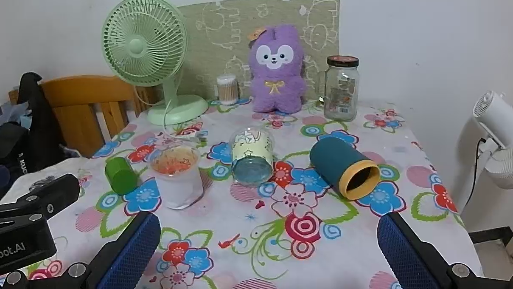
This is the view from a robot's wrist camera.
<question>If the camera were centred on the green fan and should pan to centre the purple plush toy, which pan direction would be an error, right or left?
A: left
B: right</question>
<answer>A</answer>
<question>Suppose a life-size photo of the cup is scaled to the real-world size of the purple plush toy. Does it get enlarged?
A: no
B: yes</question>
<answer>B</answer>
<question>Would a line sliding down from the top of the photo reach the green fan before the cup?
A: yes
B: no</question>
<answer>A</answer>
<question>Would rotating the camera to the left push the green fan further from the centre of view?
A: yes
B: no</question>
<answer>B</answer>
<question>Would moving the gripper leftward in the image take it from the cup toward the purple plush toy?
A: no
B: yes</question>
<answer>A</answer>
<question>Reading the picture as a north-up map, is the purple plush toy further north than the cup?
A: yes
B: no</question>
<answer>A</answer>
